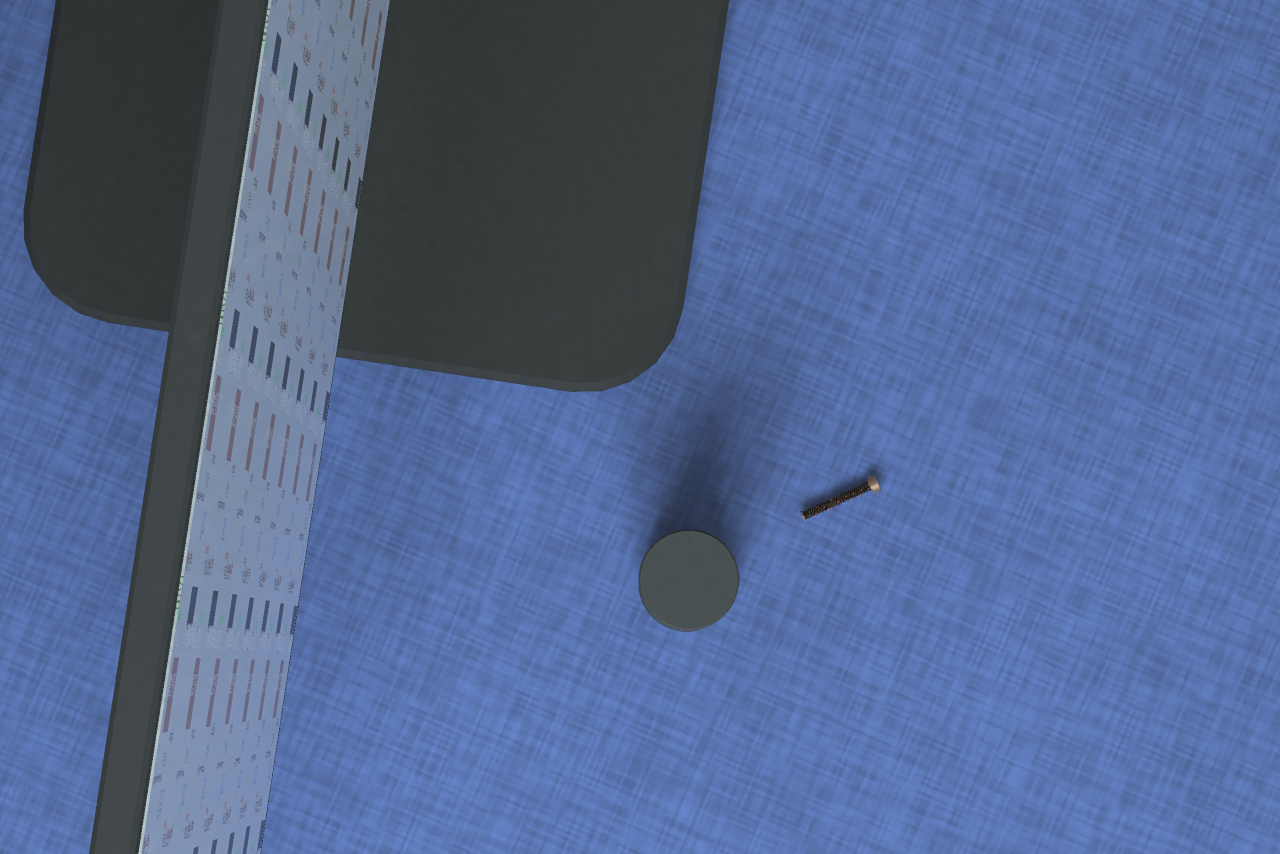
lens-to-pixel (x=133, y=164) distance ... 1.45 metres
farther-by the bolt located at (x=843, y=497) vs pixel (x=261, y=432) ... 0.30 metres
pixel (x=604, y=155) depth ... 1.45 metres
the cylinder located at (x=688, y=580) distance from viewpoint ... 1.40 metres
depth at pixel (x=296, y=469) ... 1.28 metres
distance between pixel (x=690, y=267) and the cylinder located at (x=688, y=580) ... 0.10 metres
